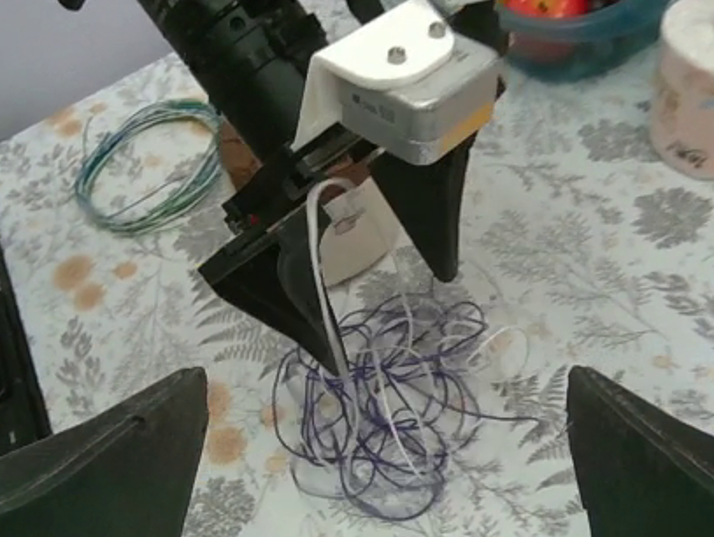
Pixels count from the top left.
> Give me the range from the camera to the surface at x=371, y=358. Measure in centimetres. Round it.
approximately 51 cm
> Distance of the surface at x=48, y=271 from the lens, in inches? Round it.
approximately 26 in
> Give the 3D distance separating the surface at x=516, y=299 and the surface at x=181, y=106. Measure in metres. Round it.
approximately 0.44 m
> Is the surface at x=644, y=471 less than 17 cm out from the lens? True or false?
true
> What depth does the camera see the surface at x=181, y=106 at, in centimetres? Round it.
approximately 76 cm
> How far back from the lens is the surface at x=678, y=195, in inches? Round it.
approximately 21 in
